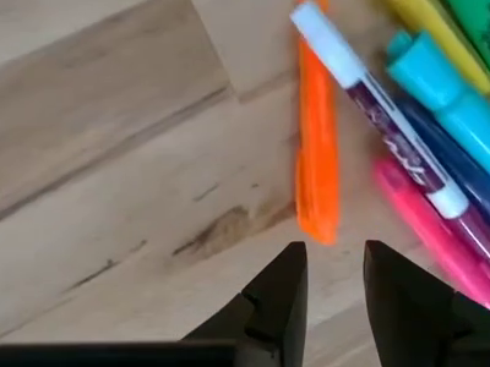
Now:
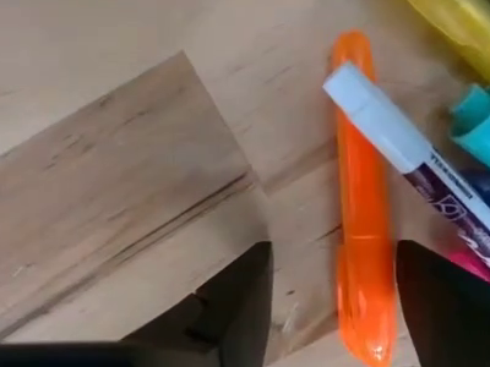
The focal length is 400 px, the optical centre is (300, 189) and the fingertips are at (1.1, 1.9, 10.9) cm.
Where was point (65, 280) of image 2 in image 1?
[74, 163]
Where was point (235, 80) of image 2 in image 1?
[224, 12]
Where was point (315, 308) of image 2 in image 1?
[275, 198]
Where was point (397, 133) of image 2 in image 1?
[342, 56]
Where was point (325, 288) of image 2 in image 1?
[284, 181]
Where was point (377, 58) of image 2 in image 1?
[333, 6]
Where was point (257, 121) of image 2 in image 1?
[239, 47]
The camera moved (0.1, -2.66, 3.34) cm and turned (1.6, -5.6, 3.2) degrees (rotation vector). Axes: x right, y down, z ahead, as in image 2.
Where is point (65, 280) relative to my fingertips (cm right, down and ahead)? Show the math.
Same point in image 1: (74, 163)
Lens distortion: small
Corrected for the turn = (74, 163) rotated by (-1.6, 5.6, -3.2) degrees = (122, 186)
Shift in y = 186 - 280 = -94 px
Pixels from centre = 186 - 189 = -3 px
Depth = (focal length * move down - pixels from centre * move ahead) / shift = (400 * (-2.66) - (-3) * 3.34) / (-94) = (-1064 - (-10.02)) / (-94) = -1053.98 / (-94) = 11.2 cm
Right of the camera = (x - centre x) * depth / focal length = (65 - 300) * 11.2 / 400 = -6.6 cm
Down from the camera = (y - centre y) * depth / focal length = (280 - 189) * 11.2 / 400 = 2.5 cm
Offset = (right, down, depth) - fingertips = (-6.6, 2.5, 11.2) - (1.1, 1.9, 10.9) = (-7.7, 0.6, 0.3) cm
Is that point where the fingertips would close? no
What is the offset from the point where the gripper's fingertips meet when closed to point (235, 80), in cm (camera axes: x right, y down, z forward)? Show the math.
Same point in image 1: (224, 12)
Lens distortion: small
Corrected for the turn = (224, 12) rotated by (-1.6, 5.6, -3.2) degrees = (255, 31)
Shift in y = 31 - 80 = -49 px
Pixels from centre = 31 - 189 = -158 px
Depth = (focal length * move down - pixels from centre * move ahead) / shift = (400 * (-2.66) - (-158) * 3.34) / (-49) = (-1064 - (-527.72)) / (-49) = -536.28 / (-49) = 10.9 cm
Right of the camera = (x - centre x) * depth / focal length = (235 - 300) * 10.9 / 400 = -1.8 cm
Down from the camera = (y - centre y) * depth / focal length = (80 - 189) * 10.9 / 400 = -3.0 cm
Offset = (right, down, depth) - fingertips = (-1.8, -3.0, 10.9) - (1.1, 1.9, 10.9) = (-2.9, -4.9, 0.0) cm
Is that point where the fingertips would close? no
